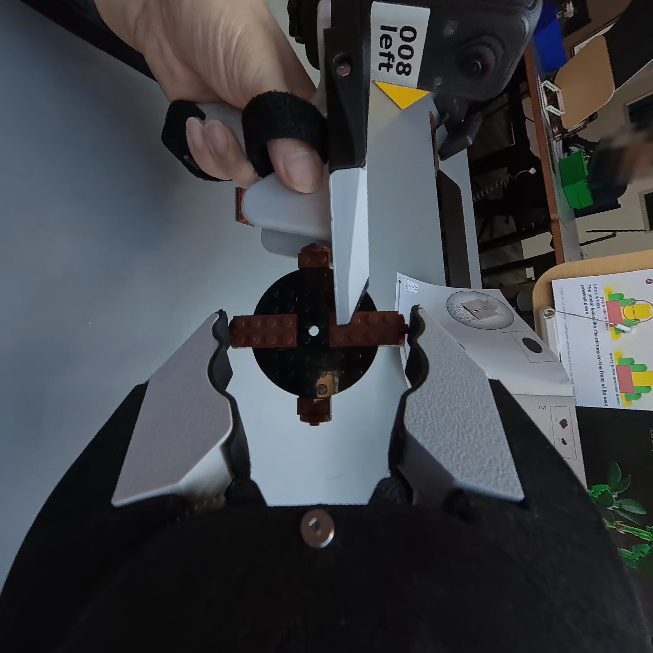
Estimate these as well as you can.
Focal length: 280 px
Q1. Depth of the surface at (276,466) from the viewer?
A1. The surface at (276,466) has a depth from the camera of 0.246 meters.

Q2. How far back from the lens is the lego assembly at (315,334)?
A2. The camera is separated from the lego assembly at (315,334) by 0.138 meters.

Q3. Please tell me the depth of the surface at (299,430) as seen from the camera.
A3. The picture puts the surface at (299,430) at a depth of 0.267 meters.

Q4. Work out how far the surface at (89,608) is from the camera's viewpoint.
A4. The depth at the surface at (89,608) is 0.040 meters.

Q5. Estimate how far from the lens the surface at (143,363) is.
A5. From the viewpoint of this photo, the surface at (143,363) is 0.190 meters away.

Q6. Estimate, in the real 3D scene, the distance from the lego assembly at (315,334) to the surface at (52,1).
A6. From the lego assembly at (315,334) to the surface at (52,1) it is 0.265 meters.

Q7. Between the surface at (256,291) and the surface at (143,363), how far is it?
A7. A straight line from the surface at (143,363) to the surface at (256,291) would be 0.107 meters long.

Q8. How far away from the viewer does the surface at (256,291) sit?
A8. From the lens, the surface at (256,291) is about 0.257 meters away.

